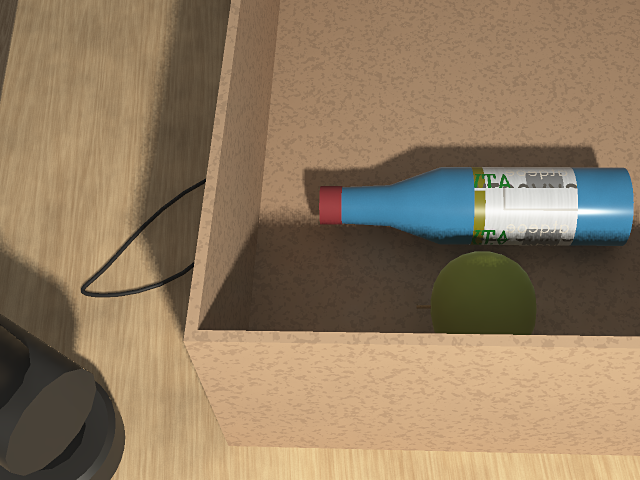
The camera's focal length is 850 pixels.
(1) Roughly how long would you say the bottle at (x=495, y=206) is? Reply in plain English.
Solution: In the real world, the longest dimension of the bottle at (x=495, y=206) is about 23.1 cm.
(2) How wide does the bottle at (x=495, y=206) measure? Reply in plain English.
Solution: In reality, the bottle at (x=495, y=206) is 5.8 cm wide.
